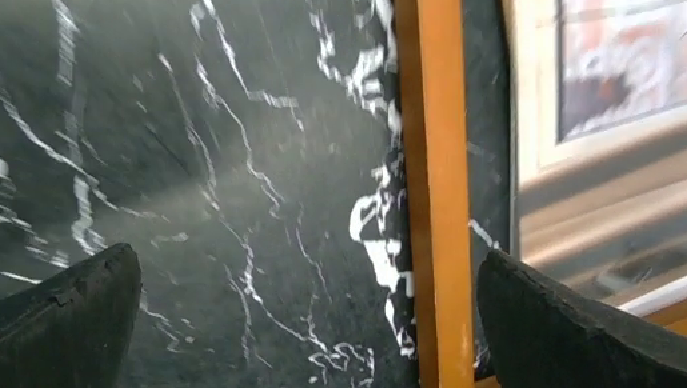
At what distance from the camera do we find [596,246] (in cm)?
32.9

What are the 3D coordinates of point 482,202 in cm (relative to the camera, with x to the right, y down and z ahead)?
(6.8, 0.4, 28.9)

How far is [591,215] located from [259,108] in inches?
7.78

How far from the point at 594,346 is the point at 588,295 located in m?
0.27

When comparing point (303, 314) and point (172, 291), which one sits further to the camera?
point (303, 314)

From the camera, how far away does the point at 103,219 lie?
21.2 cm

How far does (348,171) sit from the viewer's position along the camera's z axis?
0.25 metres

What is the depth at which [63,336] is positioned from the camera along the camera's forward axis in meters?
0.10

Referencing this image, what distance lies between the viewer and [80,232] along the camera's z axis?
210 millimetres

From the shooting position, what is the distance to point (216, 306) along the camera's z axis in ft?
0.80

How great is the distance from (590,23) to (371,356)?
194 mm

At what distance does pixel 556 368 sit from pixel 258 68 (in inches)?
6.33

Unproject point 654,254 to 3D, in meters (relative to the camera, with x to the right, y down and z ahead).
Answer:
(0.187, 0.036, 0.354)

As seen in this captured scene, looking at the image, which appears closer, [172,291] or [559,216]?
[172,291]

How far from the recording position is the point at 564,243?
317 millimetres

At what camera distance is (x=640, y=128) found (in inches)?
12.55

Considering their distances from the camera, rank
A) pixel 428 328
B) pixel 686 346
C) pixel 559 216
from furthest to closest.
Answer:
pixel 559 216, pixel 428 328, pixel 686 346

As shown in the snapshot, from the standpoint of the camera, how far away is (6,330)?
86 millimetres

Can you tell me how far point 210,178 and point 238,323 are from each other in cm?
6.7

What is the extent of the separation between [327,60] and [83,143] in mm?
99

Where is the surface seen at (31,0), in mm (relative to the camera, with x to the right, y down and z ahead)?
(-103, -64, 184)

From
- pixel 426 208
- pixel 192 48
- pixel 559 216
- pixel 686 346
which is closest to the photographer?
pixel 686 346
